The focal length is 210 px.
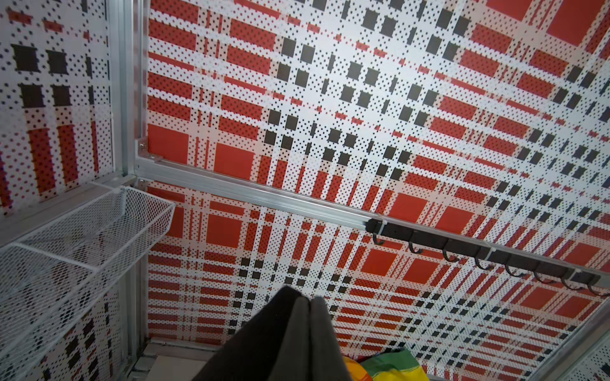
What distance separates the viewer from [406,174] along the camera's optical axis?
0.422 metres

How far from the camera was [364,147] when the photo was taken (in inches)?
15.62

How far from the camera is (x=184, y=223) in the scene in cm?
43.7

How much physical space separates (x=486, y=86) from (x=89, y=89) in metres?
0.602

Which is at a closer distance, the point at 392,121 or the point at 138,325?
the point at 392,121

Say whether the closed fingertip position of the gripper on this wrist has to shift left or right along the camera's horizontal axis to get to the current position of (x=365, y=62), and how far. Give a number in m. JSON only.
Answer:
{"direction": "right", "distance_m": 0.091}

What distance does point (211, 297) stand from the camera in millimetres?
525

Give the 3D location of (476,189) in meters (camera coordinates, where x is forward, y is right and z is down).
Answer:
(0.443, 0.347, 0.001)

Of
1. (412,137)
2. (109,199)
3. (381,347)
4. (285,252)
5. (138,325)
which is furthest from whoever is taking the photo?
(381,347)

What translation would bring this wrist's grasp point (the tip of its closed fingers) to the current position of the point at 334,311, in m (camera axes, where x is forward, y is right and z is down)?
(0.485, 0.068, 0.260)

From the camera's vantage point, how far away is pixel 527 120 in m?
0.394

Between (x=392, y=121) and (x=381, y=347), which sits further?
(x=381, y=347)

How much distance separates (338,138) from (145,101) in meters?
0.324

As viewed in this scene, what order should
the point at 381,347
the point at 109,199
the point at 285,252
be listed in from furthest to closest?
the point at 381,347, the point at 285,252, the point at 109,199

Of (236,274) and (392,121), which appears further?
(236,274)

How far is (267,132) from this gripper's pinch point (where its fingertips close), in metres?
0.325

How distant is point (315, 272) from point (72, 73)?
508mm

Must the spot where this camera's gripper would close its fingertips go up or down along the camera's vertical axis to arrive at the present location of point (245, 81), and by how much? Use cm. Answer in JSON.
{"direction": "up", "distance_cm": 21.2}

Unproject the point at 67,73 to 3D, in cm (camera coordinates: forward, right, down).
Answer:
(25.0, -28.4, -12.6)

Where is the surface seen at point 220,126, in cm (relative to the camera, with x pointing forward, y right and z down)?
(36.7, -15.3, -10.0)

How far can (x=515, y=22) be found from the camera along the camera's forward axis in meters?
0.334

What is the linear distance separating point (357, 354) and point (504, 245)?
0.498m

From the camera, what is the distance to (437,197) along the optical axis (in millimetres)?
445

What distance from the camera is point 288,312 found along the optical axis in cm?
8.4

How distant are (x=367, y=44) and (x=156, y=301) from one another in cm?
67.5

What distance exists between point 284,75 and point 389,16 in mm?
178

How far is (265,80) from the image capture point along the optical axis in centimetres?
34.6
